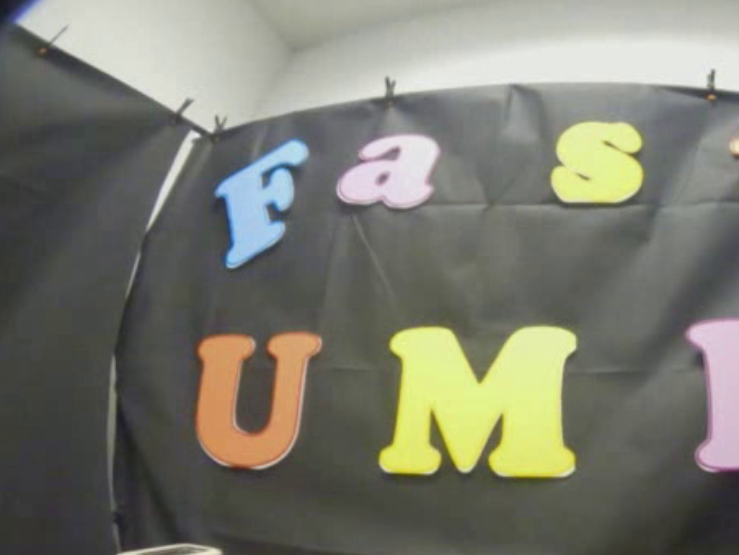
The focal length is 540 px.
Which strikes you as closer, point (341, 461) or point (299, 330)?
point (341, 461)

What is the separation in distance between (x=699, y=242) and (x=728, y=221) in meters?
0.094

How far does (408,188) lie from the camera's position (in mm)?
1195

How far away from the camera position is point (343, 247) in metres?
1.178

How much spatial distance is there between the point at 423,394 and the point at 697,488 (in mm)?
533

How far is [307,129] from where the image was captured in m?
1.362

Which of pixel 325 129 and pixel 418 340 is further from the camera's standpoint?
pixel 325 129

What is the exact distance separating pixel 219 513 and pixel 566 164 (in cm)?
111.3

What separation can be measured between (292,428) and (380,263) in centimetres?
41.5

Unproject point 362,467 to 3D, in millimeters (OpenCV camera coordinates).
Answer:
(-29, 388, 929)

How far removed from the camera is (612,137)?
1096mm

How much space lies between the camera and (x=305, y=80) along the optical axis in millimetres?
1515

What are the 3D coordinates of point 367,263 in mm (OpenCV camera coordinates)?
(-5, -33, 1136)

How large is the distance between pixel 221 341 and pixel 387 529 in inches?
22.60

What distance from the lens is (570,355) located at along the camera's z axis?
2.883 feet

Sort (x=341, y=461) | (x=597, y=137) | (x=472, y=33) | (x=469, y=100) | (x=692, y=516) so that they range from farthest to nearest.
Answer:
(x=472, y=33) → (x=469, y=100) → (x=597, y=137) → (x=341, y=461) → (x=692, y=516)

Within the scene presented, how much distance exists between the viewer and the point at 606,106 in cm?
115.6

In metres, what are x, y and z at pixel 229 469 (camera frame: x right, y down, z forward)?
(-0.325, 0.405, 1.018)

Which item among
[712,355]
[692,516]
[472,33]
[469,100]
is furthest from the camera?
[472,33]

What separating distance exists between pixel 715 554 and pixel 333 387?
797 mm

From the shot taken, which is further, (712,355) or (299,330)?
(299,330)

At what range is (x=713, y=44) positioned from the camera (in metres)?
1.241

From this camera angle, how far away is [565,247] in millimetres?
990
